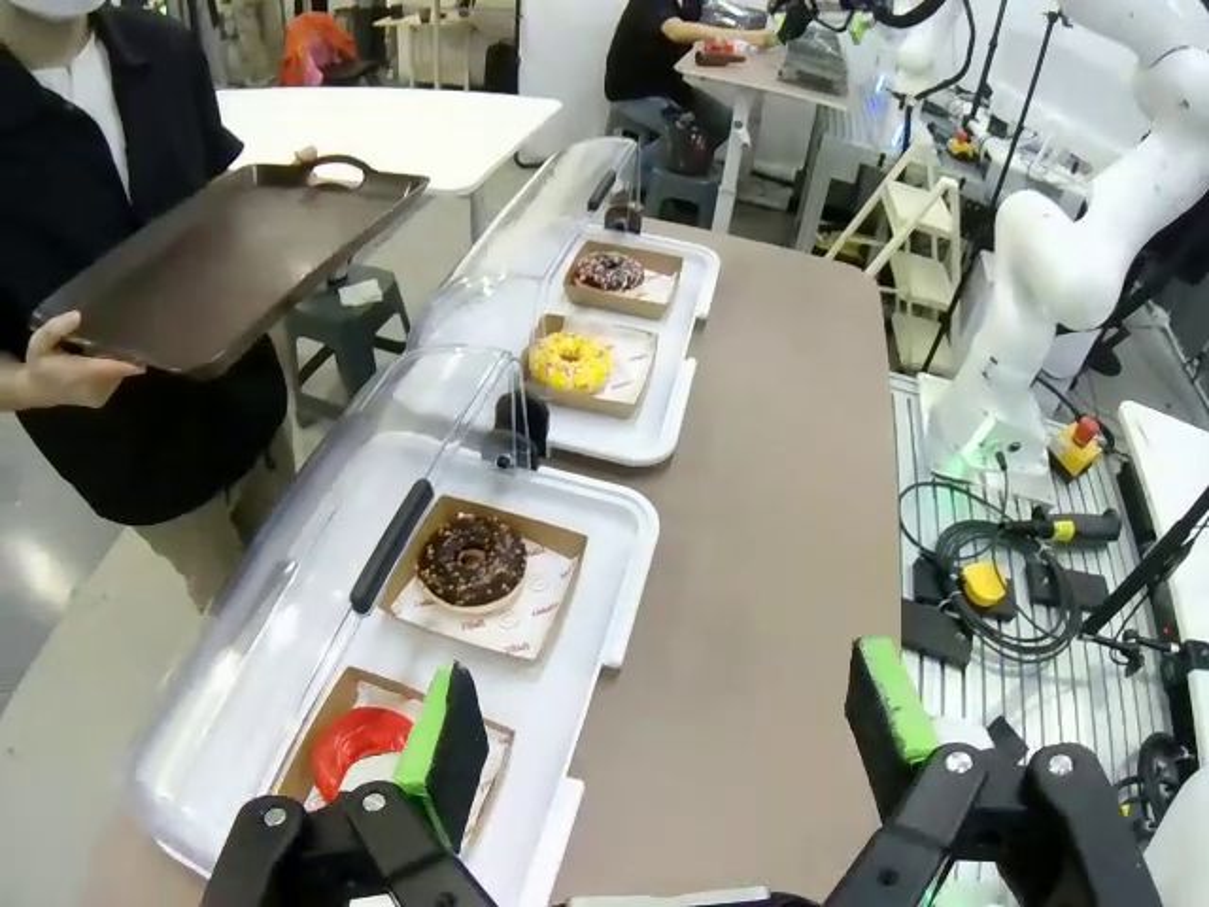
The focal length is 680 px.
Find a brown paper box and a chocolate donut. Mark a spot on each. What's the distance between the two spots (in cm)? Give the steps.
Brown paper box: at (662, 263), depth ≈ 94.3 cm
Chocolate donut: at (473, 562), depth ≈ 56.7 cm
Offset across the image ≈ 41.4 cm
Depth offset = 94.3 - 56.7 = 37.6 cm
Distance = √(offset across the image² + depth offset²) = √(41.4² + 37.6²) = 55.9 cm
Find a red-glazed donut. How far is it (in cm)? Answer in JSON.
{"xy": [367, 732], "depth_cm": 45.2}
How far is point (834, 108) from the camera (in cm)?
205.9
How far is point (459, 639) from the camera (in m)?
0.542
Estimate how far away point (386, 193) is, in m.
0.657
